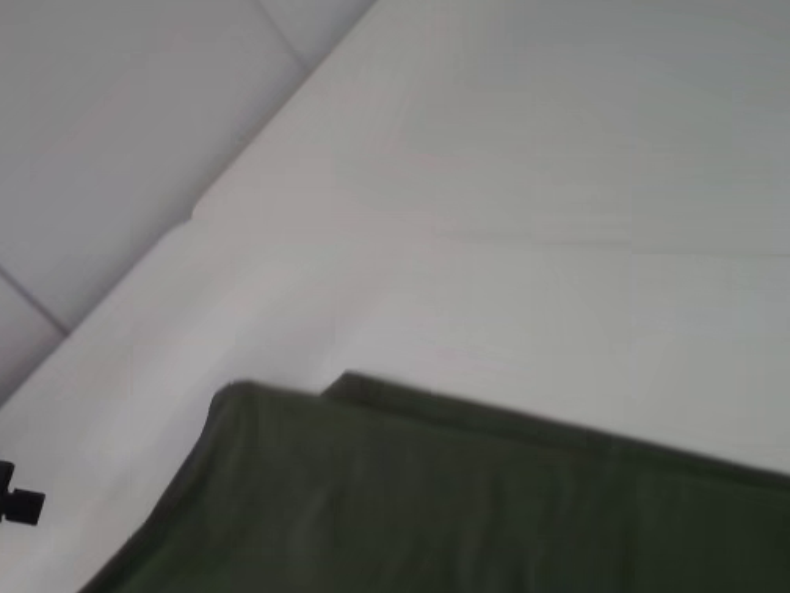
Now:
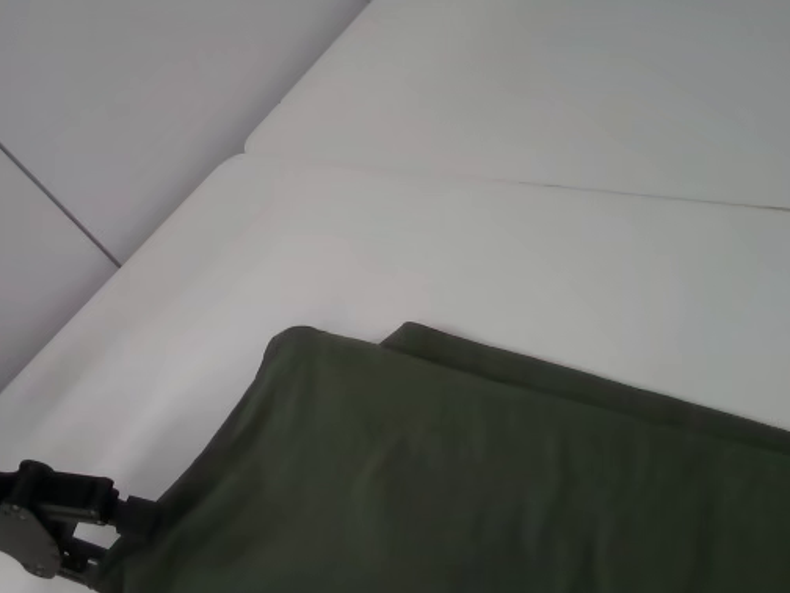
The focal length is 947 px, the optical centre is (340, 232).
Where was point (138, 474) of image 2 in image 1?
[84, 536]
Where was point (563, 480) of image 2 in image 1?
[494, 515]
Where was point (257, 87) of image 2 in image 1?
[204, 153]
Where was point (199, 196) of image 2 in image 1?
[147, 260]
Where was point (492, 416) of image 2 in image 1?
[428, 457]
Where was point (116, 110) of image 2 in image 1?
[64, 178]
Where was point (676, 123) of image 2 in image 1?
[595, 174]
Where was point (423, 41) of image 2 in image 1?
[363, 106]
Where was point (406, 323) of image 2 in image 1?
[345, 373]
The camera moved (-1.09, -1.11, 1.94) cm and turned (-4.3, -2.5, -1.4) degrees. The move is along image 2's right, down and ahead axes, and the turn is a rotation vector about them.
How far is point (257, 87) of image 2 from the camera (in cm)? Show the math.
In image 1: (204, 153)
Lens distortion: small
With the camera's turn undone = (204, 153) rotated by (4.3, 2.5, 1.4) degrees = (248, 79)
Shift in x = 248 - 257 = -9 px, too small to triangulate
Estimated depth ≈ 93.6 cm
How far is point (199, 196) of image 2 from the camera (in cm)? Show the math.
In image 1: (147, 260)
Lens distortion: small
With the camera's turn undone = (147, 260) rotated by (4.3, 2.5, 1.4) degrees = (190, 185)
Shift in y = 185 - 196 = -11 px
Pixels from centre = 185 - 232 = -47 px
Depth = (focal length × move down - pixels from centre × move ahead) / shift = (947 × (-1.11) - (-47) × 1.94) / (-11) = (-1051.17 - (-91.18)) / (-11) = -959.99 / (-11) = 87.3 cm
